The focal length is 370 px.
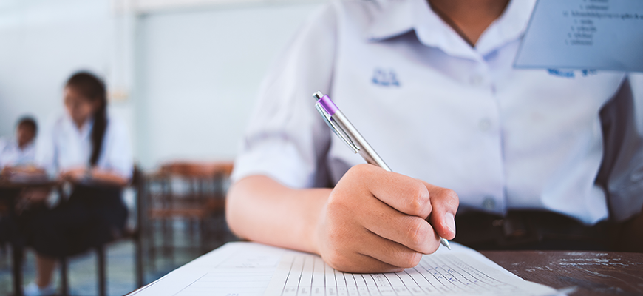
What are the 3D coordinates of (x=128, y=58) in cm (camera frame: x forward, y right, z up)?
(393, -206, 96)

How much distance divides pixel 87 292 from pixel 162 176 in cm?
111

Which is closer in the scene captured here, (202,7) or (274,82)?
(274,82)

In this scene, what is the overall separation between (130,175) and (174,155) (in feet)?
7.68

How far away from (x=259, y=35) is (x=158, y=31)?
3.71ft

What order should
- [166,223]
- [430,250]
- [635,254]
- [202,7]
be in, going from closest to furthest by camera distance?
[430,250] → [635,254] → [166,223] → [202,7]

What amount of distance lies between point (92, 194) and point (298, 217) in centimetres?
168

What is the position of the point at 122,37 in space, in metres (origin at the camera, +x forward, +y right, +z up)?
(3.96, -2.14, 1.19)

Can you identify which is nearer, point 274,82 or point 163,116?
point 274,82

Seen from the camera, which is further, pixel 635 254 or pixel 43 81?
pixel 43 81

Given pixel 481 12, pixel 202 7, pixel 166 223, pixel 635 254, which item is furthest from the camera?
pixel 202 7

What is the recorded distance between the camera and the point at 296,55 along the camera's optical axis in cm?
60

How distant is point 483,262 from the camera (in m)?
0.33

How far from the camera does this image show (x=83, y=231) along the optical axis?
161 centimetres

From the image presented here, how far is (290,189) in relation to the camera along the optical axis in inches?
17.3

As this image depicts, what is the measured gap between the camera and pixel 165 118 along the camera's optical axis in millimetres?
4094

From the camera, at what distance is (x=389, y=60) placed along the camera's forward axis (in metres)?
0.56

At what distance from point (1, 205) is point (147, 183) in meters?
0.94

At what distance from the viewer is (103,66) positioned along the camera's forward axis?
3982 millimetres

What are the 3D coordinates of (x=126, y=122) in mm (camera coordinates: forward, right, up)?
(3988, -2118, 276)

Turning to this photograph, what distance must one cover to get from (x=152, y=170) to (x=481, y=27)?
12.9 ft

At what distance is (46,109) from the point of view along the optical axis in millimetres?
4059

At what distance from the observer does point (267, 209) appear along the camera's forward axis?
0.43 meters
